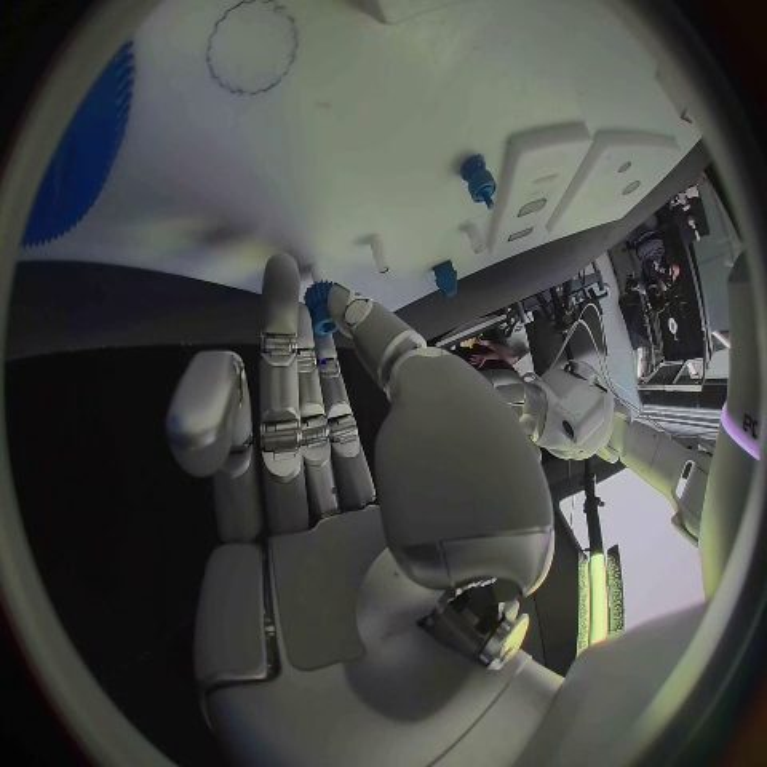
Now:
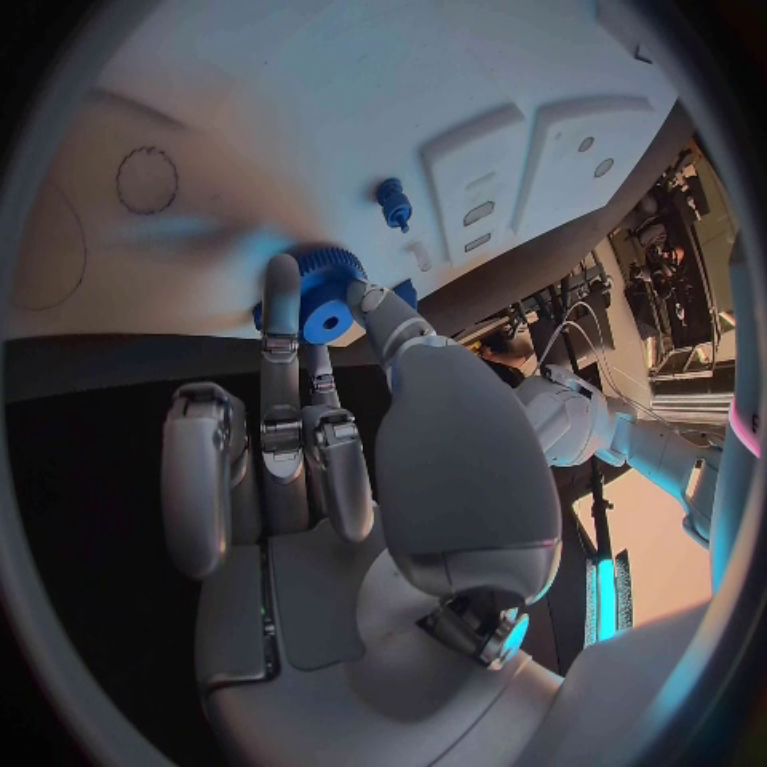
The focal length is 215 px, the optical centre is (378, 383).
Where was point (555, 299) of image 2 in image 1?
[556, 301]
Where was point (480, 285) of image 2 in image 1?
[501, 277]
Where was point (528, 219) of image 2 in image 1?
[562, 221]
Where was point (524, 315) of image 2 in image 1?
[523, 314]
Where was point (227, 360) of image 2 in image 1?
[248, 327]
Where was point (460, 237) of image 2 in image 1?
[510, 226]
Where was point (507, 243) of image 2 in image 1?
[538, 240]
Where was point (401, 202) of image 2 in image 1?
[489, 179]
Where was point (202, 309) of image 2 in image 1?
[248, 250]
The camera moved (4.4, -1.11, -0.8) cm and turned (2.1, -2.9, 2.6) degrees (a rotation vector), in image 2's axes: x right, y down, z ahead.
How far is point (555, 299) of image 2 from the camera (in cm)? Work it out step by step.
In image 1: (556, 301)
Lens distortion: too large to triangulate
Depth by eye ~ 59.1 cm
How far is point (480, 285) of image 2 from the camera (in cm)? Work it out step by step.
In image 1: (501, 277)
Lens distortion: too large to triangulate
Depth by eye ~ 28.1 cm
